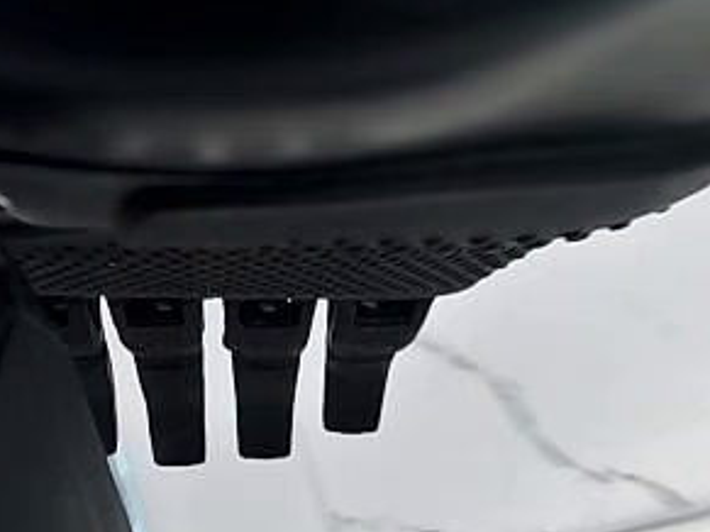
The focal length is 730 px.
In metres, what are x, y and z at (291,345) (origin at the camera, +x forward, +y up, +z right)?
(0.135, -0.015, -0.012)

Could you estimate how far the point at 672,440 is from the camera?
0.527m

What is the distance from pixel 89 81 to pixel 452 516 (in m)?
0.540

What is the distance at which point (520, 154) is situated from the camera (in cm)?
6.6

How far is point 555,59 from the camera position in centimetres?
6.0

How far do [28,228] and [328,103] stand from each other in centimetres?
2.9

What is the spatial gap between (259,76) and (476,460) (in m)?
0.524

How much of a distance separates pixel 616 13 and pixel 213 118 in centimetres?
2.9

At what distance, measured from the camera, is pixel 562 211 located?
73mm

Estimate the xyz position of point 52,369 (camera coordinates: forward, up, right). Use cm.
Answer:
(6.4, -0.9, -2.8)

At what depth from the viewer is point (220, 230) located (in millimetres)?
66

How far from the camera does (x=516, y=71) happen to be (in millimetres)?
59

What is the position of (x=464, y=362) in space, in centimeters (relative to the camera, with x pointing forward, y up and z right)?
(55.2, -7.2, 7.8)

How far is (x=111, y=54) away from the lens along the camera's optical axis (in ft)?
0.168

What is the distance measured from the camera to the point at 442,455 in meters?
0.550

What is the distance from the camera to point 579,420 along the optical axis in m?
0.537

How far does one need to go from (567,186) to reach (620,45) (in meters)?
0.013
